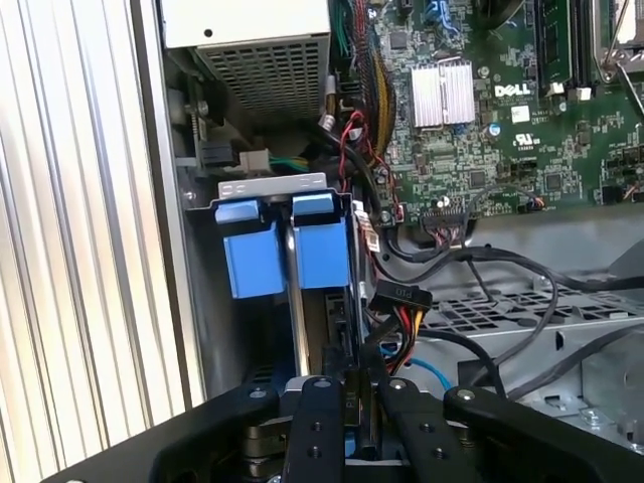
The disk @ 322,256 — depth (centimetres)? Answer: Depth: 16.4 centimetres.
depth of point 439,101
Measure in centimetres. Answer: It's about 28.6 centimetres away.
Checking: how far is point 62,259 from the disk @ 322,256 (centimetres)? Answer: It comes to 26.5 centimetres.
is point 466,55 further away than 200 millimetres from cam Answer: yep
